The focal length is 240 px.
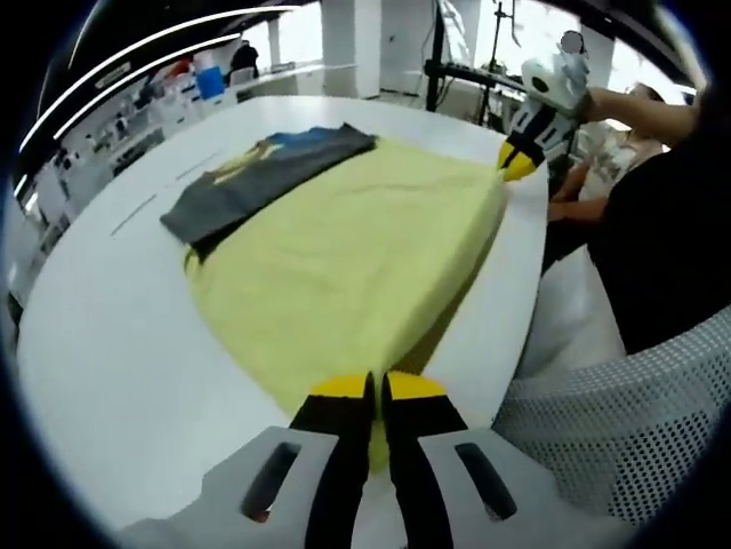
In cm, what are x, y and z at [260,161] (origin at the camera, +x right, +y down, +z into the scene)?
(-17.3, -16.3, 31.4)

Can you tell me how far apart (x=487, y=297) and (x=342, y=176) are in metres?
0.216

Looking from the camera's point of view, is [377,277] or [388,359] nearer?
[388,359]

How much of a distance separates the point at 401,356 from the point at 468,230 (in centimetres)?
13.4

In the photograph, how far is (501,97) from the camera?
127.9 centimetres

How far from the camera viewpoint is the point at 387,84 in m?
3.812

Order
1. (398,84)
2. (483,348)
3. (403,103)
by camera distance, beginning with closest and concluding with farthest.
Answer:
(483,348), (403,103), (398,84)

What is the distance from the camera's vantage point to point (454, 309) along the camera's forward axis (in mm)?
173

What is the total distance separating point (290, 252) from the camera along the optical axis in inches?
7.97

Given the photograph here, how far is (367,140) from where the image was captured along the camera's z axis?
0.348m

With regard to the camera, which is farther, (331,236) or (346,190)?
(346,190)

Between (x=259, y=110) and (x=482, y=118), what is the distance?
1466mm

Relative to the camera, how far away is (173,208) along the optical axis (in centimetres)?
25.5

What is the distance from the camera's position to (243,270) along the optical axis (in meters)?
0.188

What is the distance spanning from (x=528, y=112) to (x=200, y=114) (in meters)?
2.436

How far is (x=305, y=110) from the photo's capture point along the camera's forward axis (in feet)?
1.759

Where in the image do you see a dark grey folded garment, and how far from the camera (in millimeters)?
(256, 177), 283 millimeters

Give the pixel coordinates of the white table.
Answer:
[104,356]

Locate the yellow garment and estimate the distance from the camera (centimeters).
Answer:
(354, 263), 19.5 centimeters

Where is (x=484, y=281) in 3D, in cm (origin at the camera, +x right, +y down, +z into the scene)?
(9.2, 1.1, 18.9)
